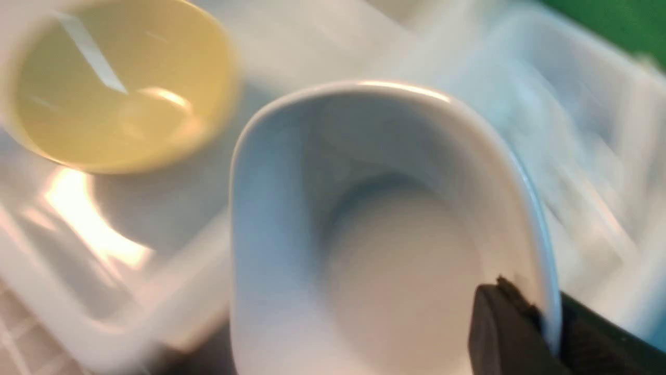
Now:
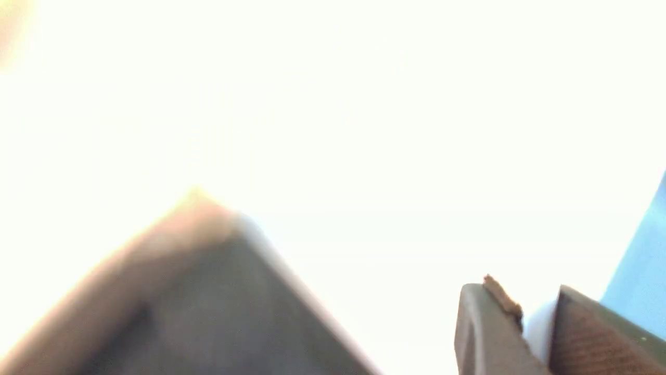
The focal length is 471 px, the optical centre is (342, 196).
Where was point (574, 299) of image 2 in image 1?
on the gripper
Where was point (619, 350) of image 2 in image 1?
on the gripper
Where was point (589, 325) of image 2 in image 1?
on the gripper
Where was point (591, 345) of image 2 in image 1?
on the gripper
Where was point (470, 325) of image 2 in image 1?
on the gripper
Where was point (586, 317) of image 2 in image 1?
on the gripper
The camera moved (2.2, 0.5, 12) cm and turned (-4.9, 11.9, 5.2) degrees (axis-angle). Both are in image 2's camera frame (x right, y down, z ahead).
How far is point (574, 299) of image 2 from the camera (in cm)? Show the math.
Same point in image 1: it moves with the camera, so can't triangulate
Depth by eye ≈ 9.8 cm
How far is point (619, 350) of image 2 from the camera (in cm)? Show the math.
Same point in image 1: it moves with the camera, so can't triangulate
Depth by eye ≈ 8.2 cm
